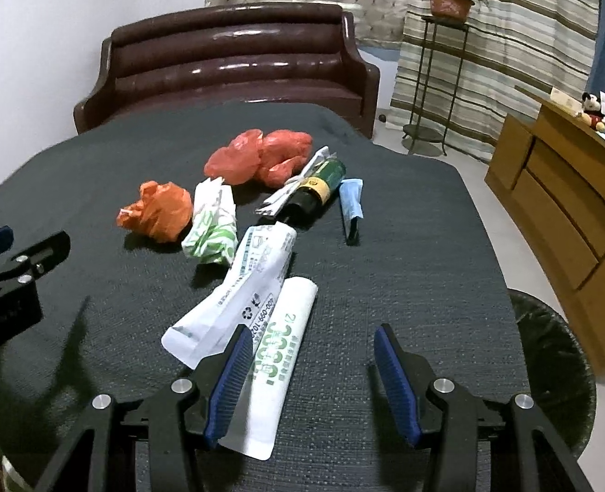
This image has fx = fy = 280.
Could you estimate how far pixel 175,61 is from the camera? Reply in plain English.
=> Looking through the camera, pixel 175,61 is about 1.558 m away.
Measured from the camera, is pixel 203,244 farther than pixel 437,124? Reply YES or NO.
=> NO
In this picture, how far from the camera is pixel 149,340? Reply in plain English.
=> In camera coordinates, pixel 149,340 has a depth of 0.136 m.
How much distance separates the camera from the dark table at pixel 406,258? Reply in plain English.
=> The dark table at pixel 406,258 lies at roughly 0.183 m from the camera.
